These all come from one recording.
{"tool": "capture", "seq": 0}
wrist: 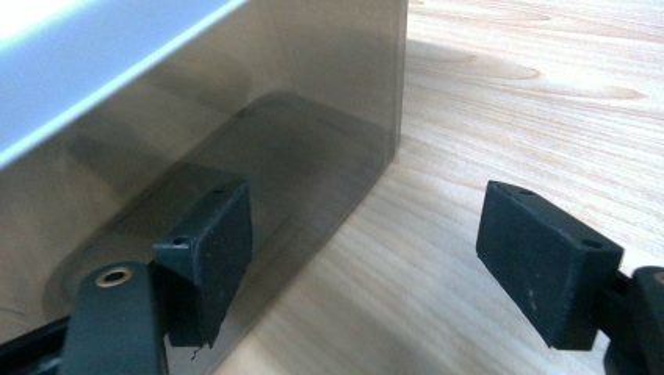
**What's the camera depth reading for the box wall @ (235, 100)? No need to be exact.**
82 millimeters

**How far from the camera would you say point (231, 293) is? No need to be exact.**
81 millimeters

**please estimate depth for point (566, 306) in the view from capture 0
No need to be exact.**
69 millimeters

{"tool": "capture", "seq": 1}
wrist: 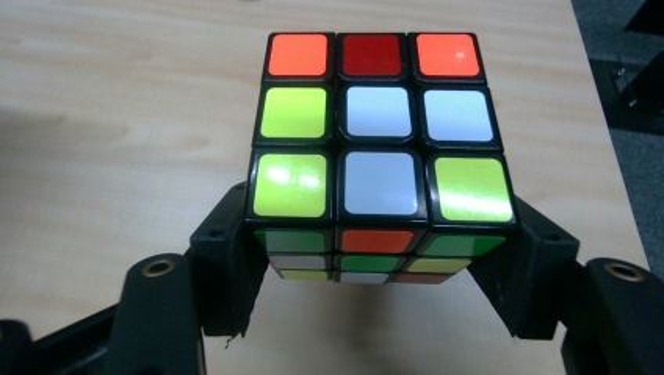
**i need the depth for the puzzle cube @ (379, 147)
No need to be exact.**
67 millimeters

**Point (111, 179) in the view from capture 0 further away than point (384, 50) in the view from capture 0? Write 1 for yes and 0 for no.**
0

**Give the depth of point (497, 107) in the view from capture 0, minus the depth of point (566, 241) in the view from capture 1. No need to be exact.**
133 millimeters

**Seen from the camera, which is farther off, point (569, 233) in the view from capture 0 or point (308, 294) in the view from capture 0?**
point (308, 294) in the view from capture 0

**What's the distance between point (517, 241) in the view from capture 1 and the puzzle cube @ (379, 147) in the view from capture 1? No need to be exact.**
34 millimeters

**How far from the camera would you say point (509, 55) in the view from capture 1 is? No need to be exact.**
230 millimeters

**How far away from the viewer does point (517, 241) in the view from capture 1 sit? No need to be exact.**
69 millimeters

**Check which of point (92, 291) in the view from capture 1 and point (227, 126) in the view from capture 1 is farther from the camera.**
point (227, 126) in the view from capture 1

